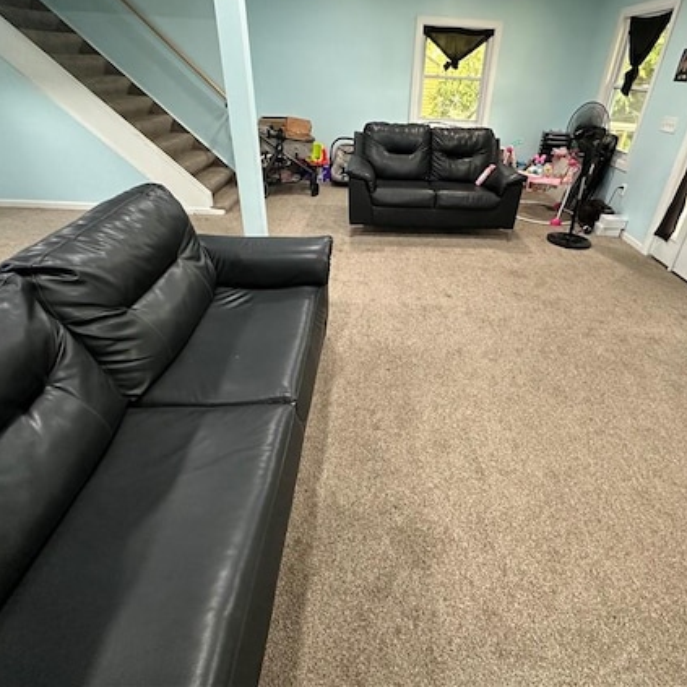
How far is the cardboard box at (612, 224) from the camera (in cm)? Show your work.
Edges: (594, 225), (626, 225)
True size: about 30.3 cm
Size in pixels = 626 - 594 = 32 px
Focal length: about 400 px
Depth = focal length * true size / size in pixels = 400 * 30.3 / 32 = 378.8 cm
